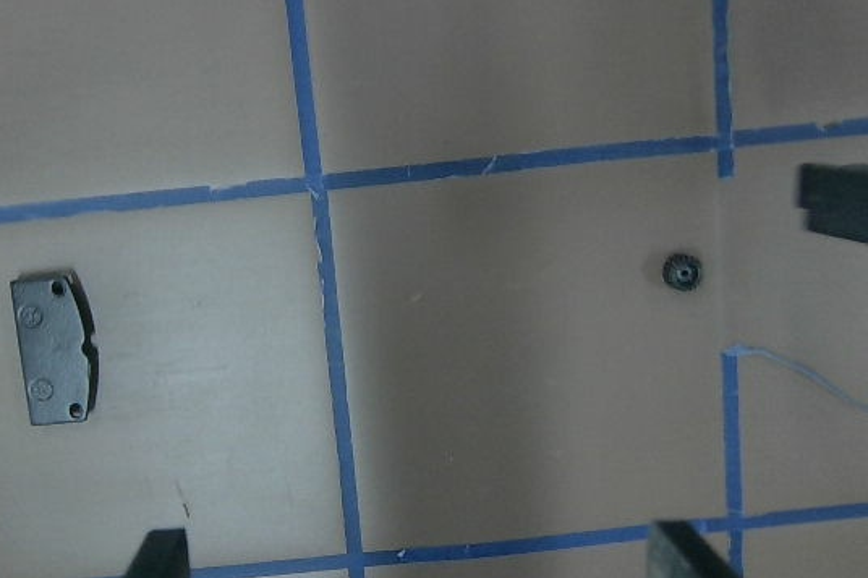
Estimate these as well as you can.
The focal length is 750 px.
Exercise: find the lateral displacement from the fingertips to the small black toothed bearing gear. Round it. 18 cm right
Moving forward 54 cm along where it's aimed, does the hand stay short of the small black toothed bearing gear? no
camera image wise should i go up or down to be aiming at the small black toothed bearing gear up
